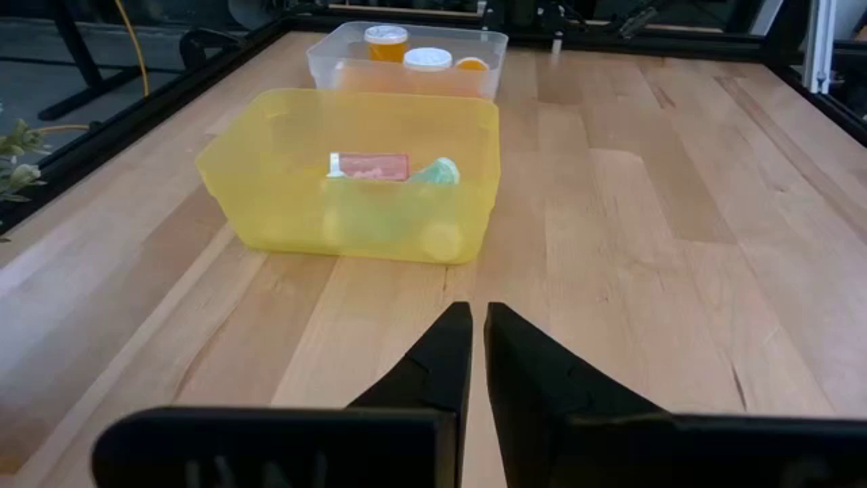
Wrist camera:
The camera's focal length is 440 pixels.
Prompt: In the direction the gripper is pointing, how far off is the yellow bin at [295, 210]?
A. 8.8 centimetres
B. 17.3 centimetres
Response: B

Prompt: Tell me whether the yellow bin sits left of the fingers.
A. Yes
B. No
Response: A

